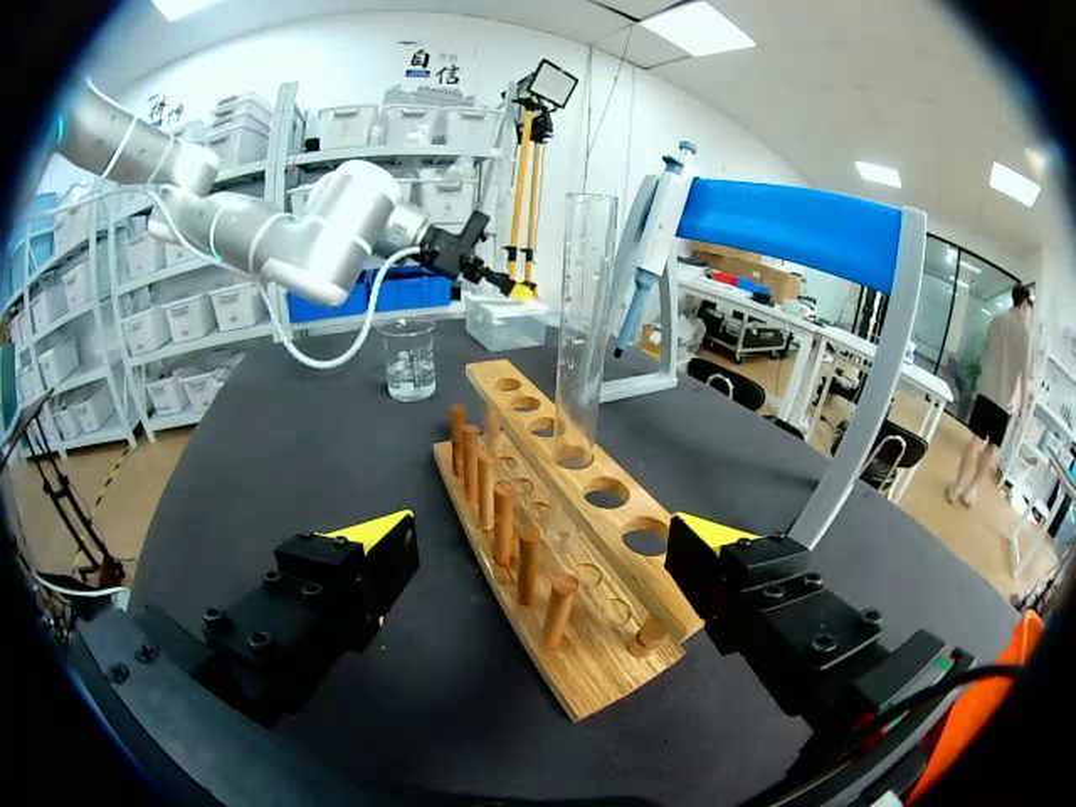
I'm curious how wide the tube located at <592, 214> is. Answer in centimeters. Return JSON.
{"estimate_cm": 2.0}
